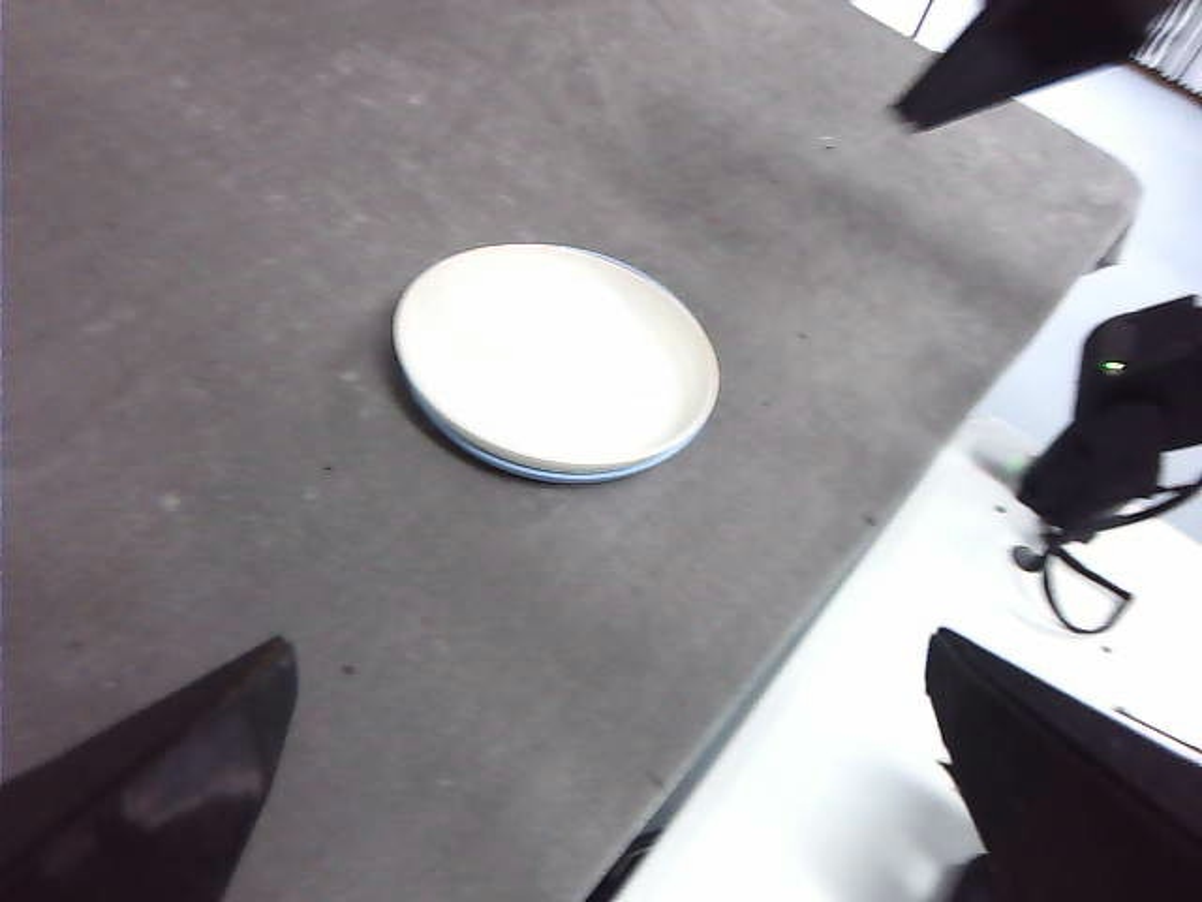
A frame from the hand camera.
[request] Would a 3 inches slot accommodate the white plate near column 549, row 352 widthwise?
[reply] no
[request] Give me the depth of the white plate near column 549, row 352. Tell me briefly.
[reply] From the lens, the white plate near column 549, row 352 is about 22.2 inches away.
